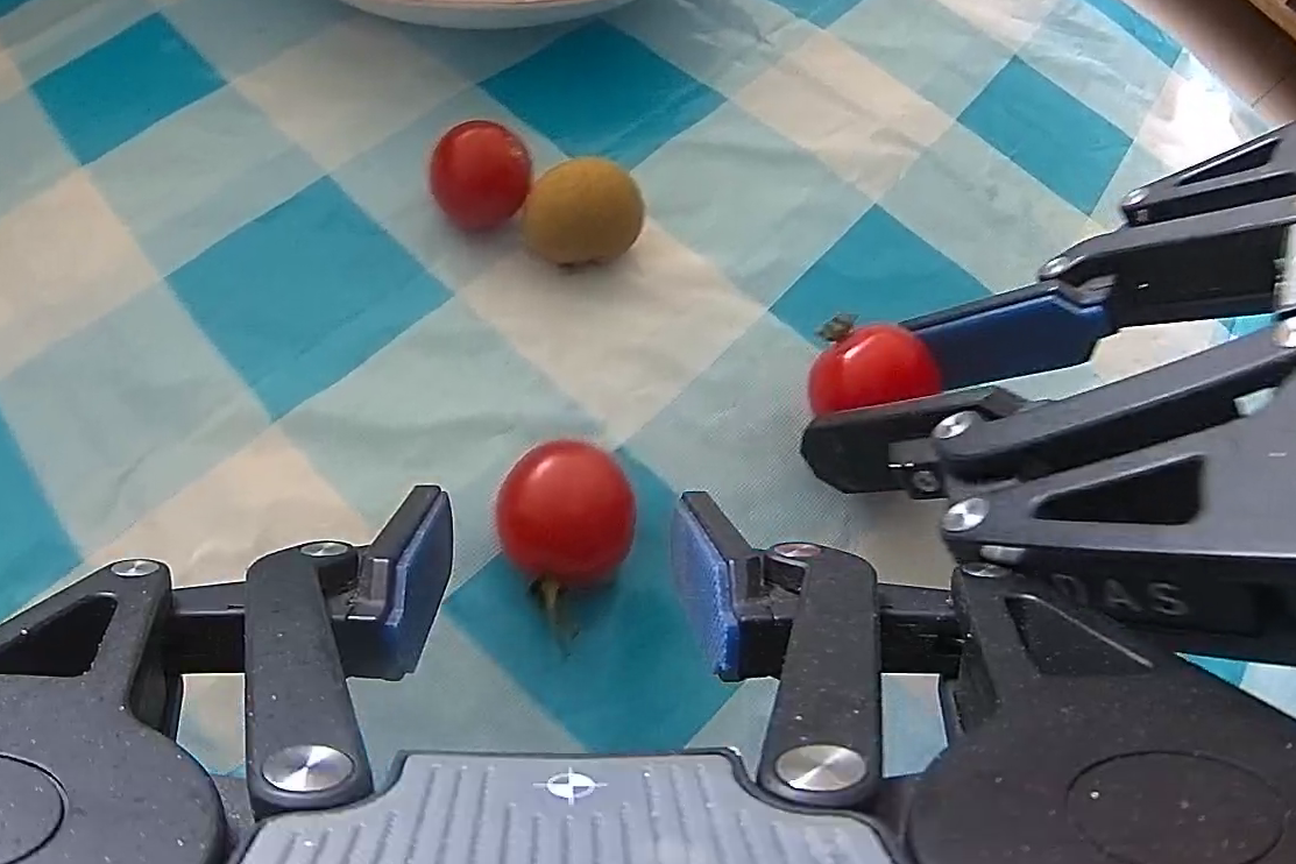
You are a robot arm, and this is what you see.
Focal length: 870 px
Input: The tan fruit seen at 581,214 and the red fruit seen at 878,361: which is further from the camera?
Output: The tan fruit
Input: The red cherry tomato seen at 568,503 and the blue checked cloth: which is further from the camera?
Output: The blue checked cloth
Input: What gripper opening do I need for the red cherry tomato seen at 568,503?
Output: About 2.5 cm
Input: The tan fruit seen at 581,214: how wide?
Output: About 2.9 cm
